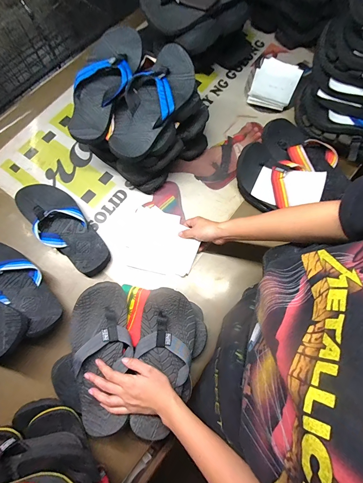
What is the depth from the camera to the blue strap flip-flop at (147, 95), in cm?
54.0
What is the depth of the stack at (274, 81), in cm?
75.5
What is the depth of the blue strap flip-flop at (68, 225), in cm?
61.5
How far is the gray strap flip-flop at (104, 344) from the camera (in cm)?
47.9
